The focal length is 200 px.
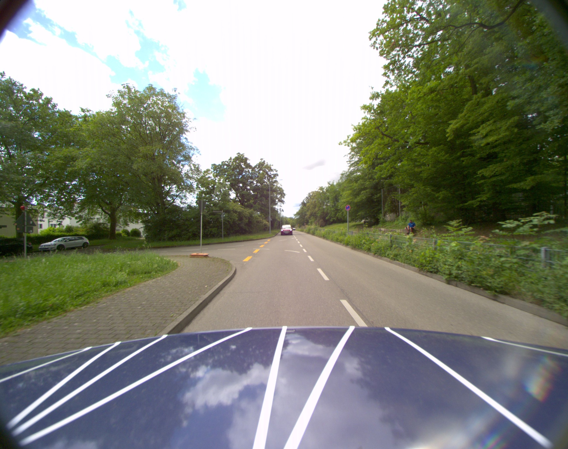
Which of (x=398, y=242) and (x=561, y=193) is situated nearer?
(x=398, y=242)

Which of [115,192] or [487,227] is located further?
[115,192]

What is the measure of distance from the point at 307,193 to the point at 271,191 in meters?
45.2

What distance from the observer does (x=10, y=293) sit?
11.9 feet

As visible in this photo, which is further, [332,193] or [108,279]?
[332,193]

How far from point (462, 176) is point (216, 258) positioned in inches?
627

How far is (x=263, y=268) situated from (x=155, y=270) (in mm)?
3742

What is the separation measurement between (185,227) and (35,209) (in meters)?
18.3

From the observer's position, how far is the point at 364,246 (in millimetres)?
10453

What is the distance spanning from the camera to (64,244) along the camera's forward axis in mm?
22171

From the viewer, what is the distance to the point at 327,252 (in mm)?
11770

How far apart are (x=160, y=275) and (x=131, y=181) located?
805 inches

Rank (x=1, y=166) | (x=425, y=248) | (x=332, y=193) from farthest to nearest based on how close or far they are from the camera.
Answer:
(x=332, y=193), (x=1, y=166), (x=425, y=248)

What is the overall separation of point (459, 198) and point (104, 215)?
2042 inches

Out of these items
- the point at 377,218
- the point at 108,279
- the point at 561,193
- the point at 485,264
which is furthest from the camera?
the point at 377,218

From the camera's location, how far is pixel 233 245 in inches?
729

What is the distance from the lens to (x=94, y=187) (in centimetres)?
2173

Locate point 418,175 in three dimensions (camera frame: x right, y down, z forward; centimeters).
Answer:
(986, -380, 1481)

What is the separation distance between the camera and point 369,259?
9.03 m

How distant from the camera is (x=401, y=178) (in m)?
13.4

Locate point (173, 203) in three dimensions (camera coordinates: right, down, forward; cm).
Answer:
(-1326, -278, 2364)

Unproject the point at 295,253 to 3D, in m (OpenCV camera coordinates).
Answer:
(0.61, 1.59, 11.73)

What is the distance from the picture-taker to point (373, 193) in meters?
27.3
